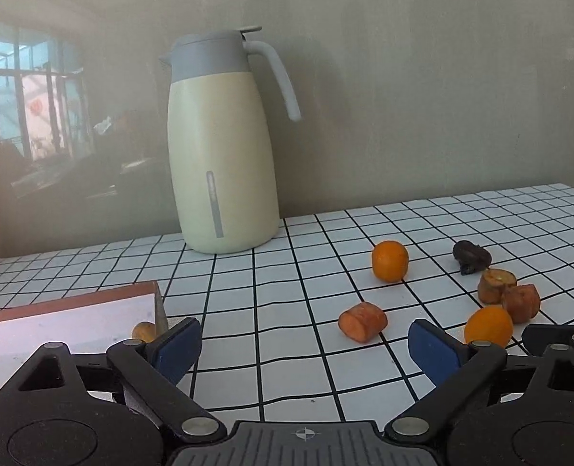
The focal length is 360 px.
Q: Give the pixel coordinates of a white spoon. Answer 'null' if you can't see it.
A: null
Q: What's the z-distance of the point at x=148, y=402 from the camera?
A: 6.8cm
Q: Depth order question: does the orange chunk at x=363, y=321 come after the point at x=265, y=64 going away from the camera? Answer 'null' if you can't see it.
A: nope
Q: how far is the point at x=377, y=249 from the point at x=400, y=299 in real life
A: 5.2cm
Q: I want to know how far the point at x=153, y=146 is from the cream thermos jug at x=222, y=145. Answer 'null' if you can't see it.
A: 18.9cm
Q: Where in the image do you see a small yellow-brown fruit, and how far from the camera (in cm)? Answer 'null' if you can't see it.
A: x=143, y=330, 25.1cm
